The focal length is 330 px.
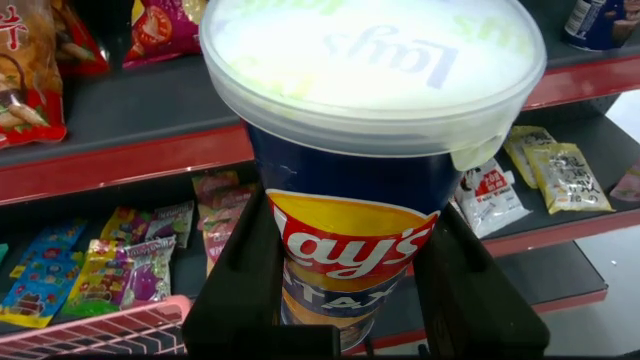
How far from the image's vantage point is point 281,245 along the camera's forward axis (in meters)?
0.088

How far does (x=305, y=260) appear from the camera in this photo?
0.086 metres

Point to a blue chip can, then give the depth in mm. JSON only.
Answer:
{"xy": [350, 190], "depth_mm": 61}

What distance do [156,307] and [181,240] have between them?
0.320 metres

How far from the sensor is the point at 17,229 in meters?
0.801

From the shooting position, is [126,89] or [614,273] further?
[614,273]

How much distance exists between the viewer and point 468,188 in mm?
712

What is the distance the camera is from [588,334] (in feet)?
3.613

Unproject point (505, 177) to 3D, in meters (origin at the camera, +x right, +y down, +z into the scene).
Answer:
(0.414, -0.023, 0.728)

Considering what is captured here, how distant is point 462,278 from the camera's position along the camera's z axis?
7.2 centimetres

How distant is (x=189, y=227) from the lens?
0.739 m

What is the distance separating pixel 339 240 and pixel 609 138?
1048mm

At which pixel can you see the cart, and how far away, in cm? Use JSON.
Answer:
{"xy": [100, 334], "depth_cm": 46.9}

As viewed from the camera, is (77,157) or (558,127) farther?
(558,127)

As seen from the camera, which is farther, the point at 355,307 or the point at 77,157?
the point at 77,157

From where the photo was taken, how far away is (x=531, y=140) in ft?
2.687

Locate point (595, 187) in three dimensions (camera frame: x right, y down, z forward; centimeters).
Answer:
(61.6, -0.1, 72.5)

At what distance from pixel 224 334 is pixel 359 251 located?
1.34 inches

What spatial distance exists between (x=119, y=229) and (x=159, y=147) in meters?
0.540
